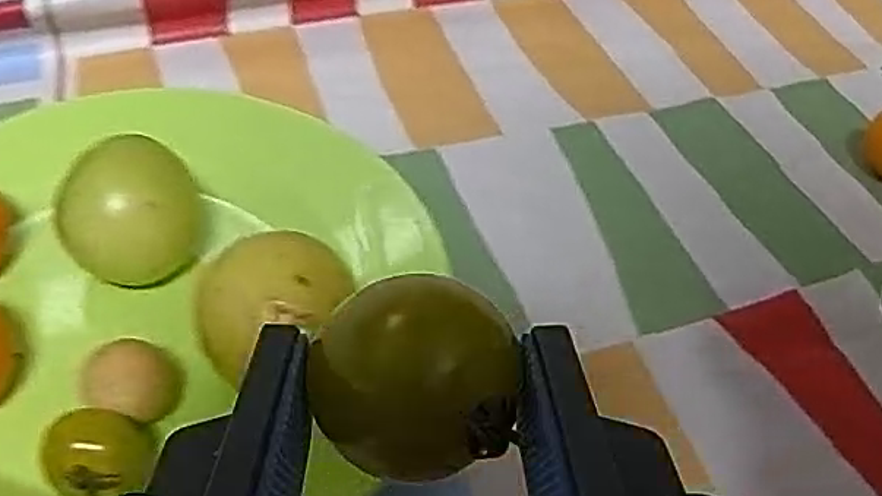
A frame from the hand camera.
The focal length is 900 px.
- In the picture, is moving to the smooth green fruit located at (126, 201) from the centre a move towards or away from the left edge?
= towards
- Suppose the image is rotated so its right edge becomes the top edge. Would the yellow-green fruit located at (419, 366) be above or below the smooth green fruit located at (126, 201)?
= above
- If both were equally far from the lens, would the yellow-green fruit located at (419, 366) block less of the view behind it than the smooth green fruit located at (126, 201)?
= yes
